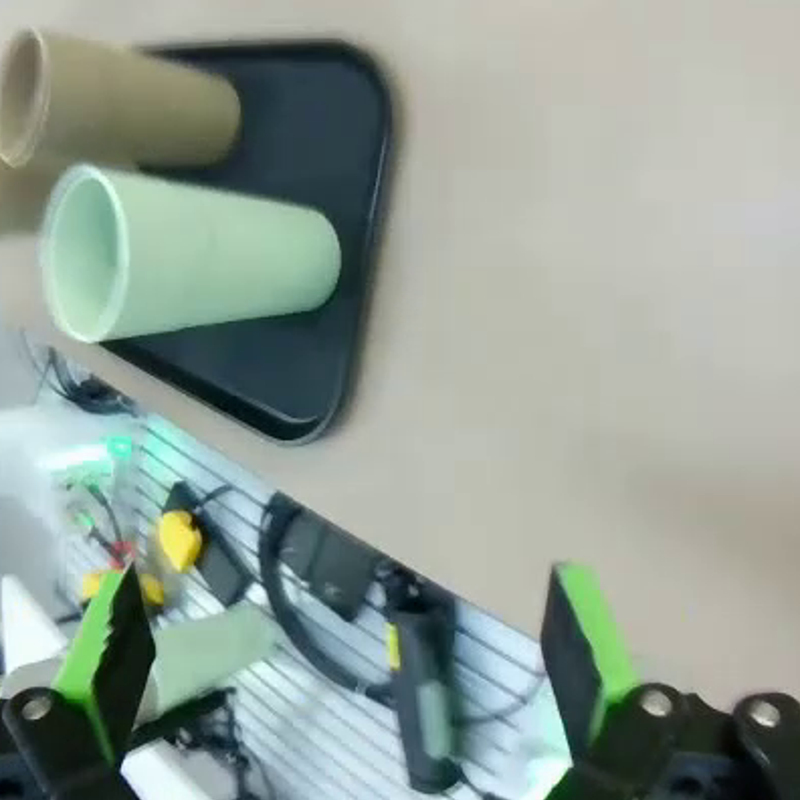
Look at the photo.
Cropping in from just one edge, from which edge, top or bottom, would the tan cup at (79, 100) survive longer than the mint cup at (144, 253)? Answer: Bottom.
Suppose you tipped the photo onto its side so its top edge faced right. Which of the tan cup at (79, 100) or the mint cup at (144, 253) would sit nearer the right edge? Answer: The tan cup.
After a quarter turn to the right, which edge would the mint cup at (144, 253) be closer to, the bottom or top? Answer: Top.
